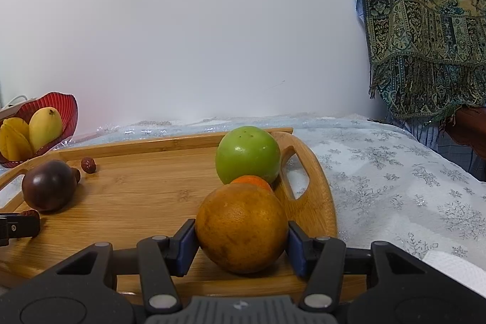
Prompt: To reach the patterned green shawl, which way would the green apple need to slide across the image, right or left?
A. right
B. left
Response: A.

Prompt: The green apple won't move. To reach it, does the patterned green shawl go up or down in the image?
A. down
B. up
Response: A.

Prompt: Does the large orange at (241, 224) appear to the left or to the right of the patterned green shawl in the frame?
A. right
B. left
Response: B.

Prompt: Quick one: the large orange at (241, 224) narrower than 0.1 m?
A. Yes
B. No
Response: A.

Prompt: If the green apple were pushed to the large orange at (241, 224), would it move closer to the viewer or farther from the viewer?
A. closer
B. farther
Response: A.

